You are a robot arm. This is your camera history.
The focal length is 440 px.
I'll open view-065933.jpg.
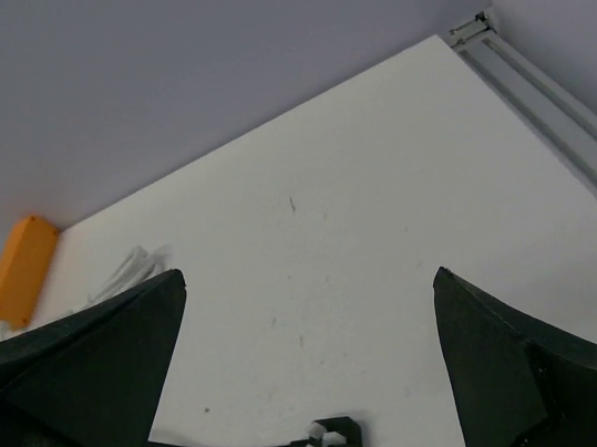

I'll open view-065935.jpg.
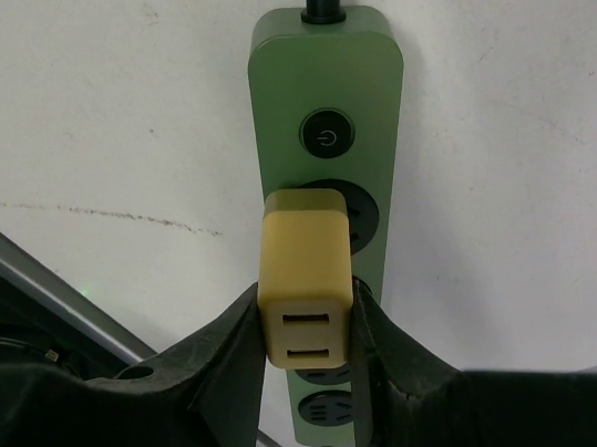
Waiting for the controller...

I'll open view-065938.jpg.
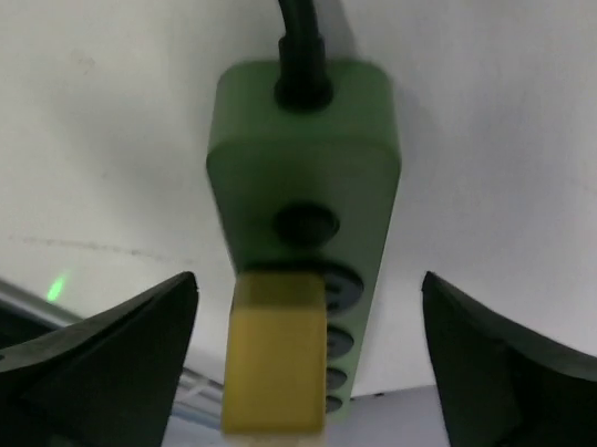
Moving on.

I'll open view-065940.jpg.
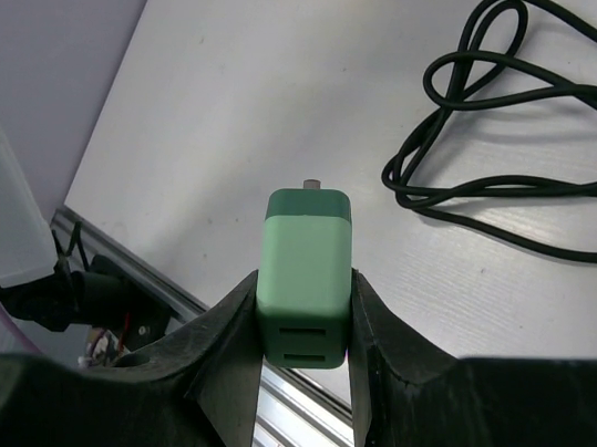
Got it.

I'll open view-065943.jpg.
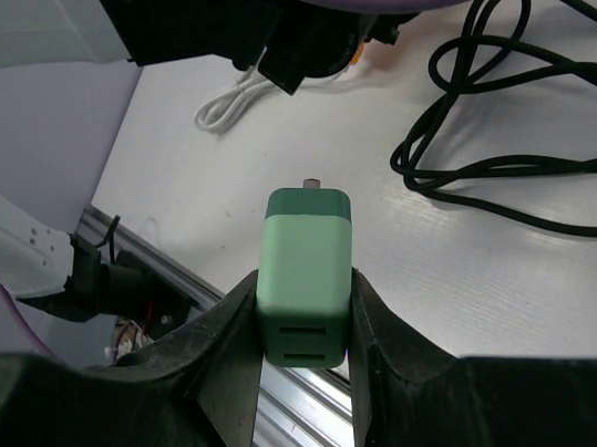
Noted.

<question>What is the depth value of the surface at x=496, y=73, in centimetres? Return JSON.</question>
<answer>{"result_cm": 33.9}</answer>
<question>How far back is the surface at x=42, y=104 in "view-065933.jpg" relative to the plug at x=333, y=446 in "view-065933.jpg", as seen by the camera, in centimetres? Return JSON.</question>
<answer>{"result_cm": 22.7}</answer>
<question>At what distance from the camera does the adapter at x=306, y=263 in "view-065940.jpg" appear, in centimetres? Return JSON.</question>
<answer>{"result_cm": 12.1}</answer>
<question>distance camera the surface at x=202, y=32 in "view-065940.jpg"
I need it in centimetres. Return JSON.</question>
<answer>{"result_cm": 62.6}</answer>
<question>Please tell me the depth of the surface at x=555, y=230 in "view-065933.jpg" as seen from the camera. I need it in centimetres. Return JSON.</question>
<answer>{"result_cm": 33.1}</answer>
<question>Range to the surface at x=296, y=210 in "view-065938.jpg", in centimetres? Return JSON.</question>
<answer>{"result_cm": 11.5}</answer>
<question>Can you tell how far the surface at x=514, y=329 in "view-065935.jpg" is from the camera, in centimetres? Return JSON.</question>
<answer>{"result_cm": 24.9}</answer>
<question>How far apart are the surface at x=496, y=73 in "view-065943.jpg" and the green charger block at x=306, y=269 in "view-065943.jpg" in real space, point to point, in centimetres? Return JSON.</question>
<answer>{"result_cm": 30.0}</answer>
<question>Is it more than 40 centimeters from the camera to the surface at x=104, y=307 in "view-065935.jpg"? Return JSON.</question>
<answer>{"result": false}</answer>
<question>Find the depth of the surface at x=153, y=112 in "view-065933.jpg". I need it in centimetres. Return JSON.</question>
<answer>{"result_cm": 55.5}</answer>
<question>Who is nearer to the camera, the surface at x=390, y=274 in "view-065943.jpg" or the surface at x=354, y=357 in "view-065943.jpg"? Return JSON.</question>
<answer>{"result": "surface at x=354, y=357 in \"view-065943.jpg\""}</answer>
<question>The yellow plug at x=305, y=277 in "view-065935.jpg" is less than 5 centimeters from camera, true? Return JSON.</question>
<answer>{"result": false}</answer>
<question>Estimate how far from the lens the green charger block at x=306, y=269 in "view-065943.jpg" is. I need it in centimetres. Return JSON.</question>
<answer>{"result_cm": 12.1}</answer>
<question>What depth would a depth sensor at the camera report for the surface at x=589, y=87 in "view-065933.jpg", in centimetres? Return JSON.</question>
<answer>{"result_cm": 41.5}</answer>
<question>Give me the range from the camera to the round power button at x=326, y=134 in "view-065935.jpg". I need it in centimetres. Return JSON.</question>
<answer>{"result_cm": 13.3}</answer>
